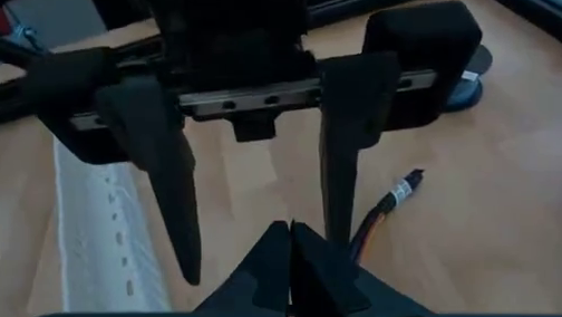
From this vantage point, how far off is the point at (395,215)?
I'd say 280 millimetres.
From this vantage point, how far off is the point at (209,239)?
I'd say 282 millimetres.
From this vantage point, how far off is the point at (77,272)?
I'd say 245 millimetres.
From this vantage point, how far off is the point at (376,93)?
I'd say 152 millimetres.
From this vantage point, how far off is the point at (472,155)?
I'd say 305 millimetres.
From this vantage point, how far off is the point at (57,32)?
I'd say 2555 millimetres.
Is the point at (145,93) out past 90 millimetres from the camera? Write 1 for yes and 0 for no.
1
